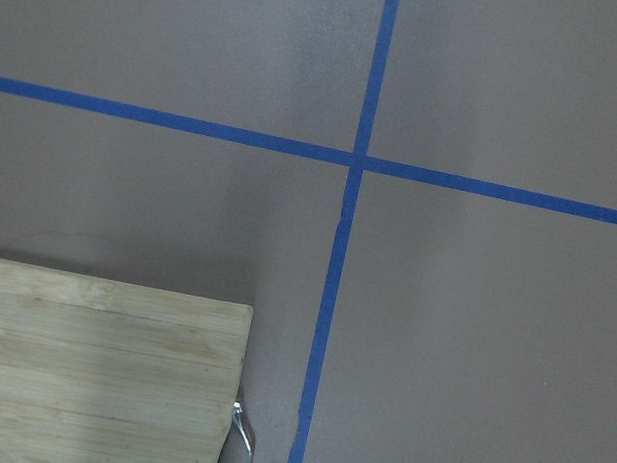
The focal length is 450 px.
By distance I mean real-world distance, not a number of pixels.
measured distance point x=190, y=47 to point x=385, y=60	14.3 cm
distance between point x=429, y=76 and point x=184, y=298	23.8 cm
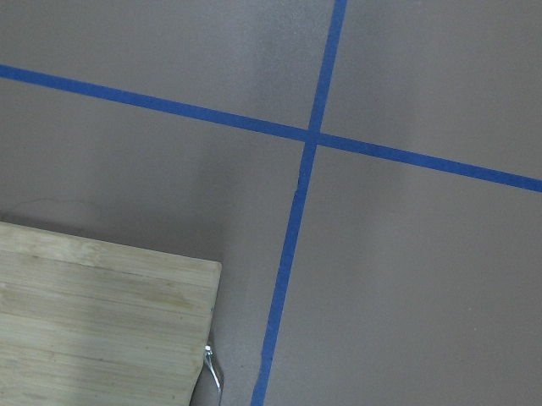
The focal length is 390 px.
measured distance point x=263, y=21 to point x=96, y=392	32.5 cm
distance between point x=207, y=130 and point x=474, y=222	24.2 cm
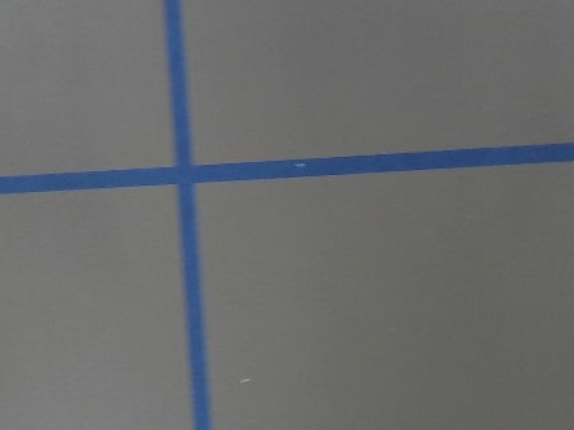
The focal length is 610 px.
measured distance point x=75, y=305 to point x=466, y=332	22.6 cm
distance between point x=502, y=54 and point x=375, y=259	13.3 cm
